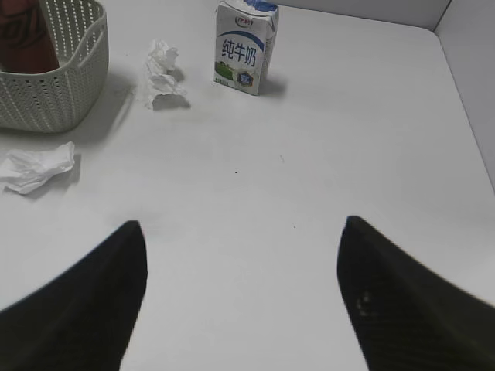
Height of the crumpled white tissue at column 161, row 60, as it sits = 3.7 centimeters
